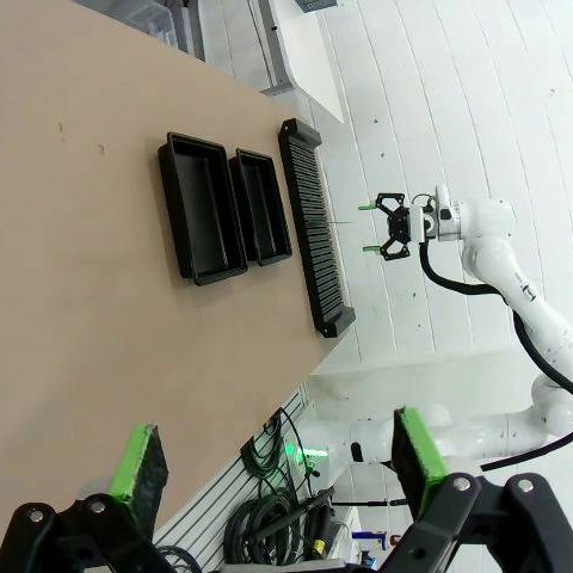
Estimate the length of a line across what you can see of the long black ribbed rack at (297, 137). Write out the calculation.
Physical span ≈ 47.2 cm
Edge pixels: (295, 119), (337, 336)
Apparent span = sqrt((337 - 295)^2 + (336 - 119)^2) = 221 px
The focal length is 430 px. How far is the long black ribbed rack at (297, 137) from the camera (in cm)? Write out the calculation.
Distance = focal length * physical span / apparent span = 430 * 47.2 / 221 = 91.8 cm
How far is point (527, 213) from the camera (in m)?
1.743
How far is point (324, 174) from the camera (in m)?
2.079
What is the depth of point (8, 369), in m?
0.283
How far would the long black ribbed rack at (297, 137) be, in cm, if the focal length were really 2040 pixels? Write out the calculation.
Distance = focal length * physical span / apparent span = 2040 * 47.2 / 221 = 435.7 cm
